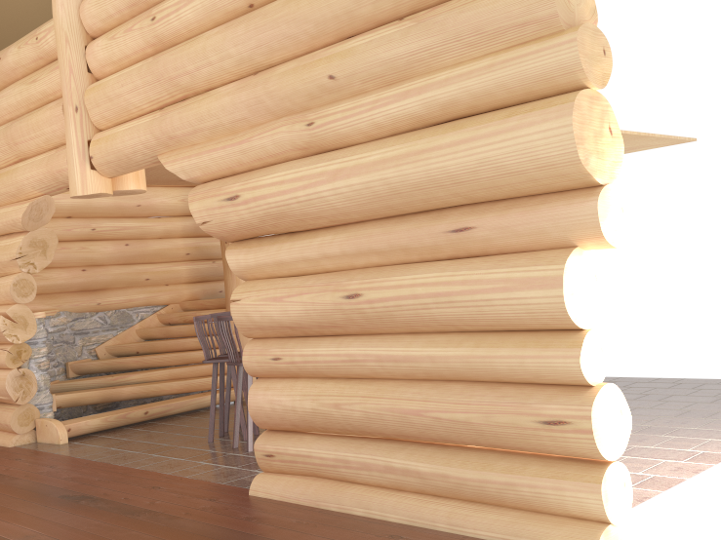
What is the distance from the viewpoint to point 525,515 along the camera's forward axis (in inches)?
194

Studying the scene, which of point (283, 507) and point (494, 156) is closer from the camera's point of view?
point (494, 156)

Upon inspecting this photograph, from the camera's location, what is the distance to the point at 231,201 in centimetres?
653

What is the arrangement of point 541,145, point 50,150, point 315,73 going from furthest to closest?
point 50,150
point 315,73
point 541,145

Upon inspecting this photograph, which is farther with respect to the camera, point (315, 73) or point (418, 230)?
point (315, 73)

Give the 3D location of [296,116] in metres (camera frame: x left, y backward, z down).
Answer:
(0.46, -6.17, -1.10)

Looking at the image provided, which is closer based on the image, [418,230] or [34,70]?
[418,230]

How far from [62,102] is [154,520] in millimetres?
4436

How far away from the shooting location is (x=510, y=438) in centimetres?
494

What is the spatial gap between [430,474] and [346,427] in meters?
0.76

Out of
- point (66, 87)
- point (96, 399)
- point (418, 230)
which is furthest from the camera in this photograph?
point (96, 399)

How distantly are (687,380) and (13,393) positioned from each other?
25.8 feet

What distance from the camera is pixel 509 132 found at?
4782 mm

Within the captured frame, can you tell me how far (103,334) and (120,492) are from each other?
5460 millimetres

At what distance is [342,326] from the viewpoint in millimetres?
5884

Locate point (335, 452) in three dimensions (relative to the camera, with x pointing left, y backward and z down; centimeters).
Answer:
(18, -598, 127)

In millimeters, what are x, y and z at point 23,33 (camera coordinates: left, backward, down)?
(4874, -12392, -3427)

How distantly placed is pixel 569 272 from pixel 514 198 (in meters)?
0.62

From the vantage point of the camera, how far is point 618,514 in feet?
15.3

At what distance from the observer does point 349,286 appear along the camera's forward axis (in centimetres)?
578

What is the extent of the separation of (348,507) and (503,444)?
1.32 meters

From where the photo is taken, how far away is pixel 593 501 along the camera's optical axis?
460 cm

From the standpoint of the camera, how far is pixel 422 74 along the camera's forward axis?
537cm
